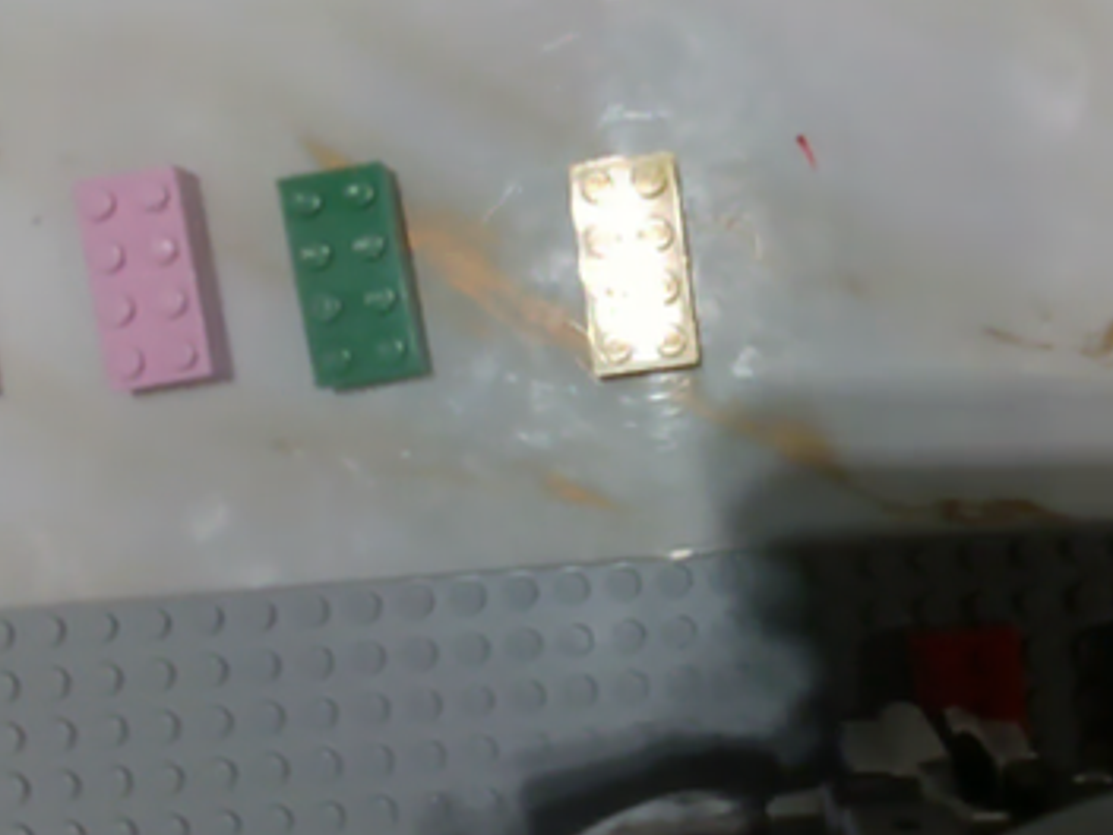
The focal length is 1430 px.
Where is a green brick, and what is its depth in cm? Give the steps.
Pixel: (339, 204)
Edges: (334, 172), (374, 384)
Size in the image = √((374 − 334)² + (384 − 172)²) = 216 px
Actual size ≈ 3.2 cm
Depth = focal length × actual size ÷ size in the image = 1430 × 3.2 ÷ 216 = 21.2 cm
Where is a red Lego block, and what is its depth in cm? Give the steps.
Pixel: (965, 659)
Edges: (915, 678), (1026, 678)
Size in the image = 1026 − 915 = 111 px
Actual size ≈ 1.7 cm
Depth = focal length × actual size ÷ size in the image = 1430 × 1.7 ÷ 111 = 21.9 cm
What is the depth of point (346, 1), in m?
0.224
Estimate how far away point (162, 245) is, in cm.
21.5
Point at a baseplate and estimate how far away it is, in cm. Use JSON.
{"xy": [109, 795], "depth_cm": 22.3}
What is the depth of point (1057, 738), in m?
0.224
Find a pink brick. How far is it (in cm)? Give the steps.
Pixel: (137, 210)
Edges: (132, 172), (170, 383)
Size in the image = √((170 − 132)² + (383 − 172)²) = 214 px
Actual size ≈ 3.2 cm
Depth = focal length × actual size ÷ size in the image = 1430 × 3.2 ÷ 214 = 21.4 cm
